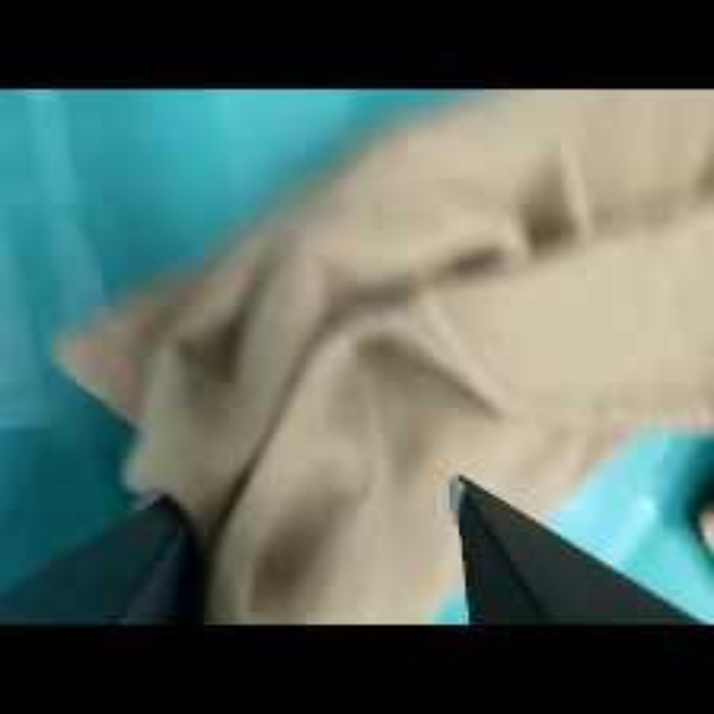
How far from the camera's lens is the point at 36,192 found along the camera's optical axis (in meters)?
0.20

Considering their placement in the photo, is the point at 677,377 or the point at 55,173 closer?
the point at 55,173

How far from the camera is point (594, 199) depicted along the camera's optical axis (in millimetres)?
275

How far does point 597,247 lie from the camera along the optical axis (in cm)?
27.3

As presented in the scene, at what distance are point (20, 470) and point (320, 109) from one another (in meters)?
0.14

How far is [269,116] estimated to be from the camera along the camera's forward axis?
234 millimetres

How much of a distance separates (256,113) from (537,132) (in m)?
0.10

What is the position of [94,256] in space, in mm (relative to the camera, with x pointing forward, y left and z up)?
(213, 66, 31)

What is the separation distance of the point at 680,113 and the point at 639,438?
0.13 metres

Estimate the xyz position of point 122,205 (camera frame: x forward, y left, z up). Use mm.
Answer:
(215, 59, 46)

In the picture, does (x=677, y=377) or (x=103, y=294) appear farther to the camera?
(x=677, y=377)

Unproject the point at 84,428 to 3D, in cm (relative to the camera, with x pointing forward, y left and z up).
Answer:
(21.4, 6.9, -1.7)

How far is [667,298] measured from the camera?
0.953ft

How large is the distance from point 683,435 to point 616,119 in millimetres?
138

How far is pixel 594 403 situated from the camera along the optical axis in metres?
0.29

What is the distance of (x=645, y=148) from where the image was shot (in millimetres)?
283

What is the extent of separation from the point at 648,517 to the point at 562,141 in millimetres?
161

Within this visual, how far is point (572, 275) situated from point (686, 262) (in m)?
0.06

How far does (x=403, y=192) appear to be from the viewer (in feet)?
0.79

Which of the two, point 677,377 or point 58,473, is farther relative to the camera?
point 677,377

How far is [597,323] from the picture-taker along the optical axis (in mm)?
280
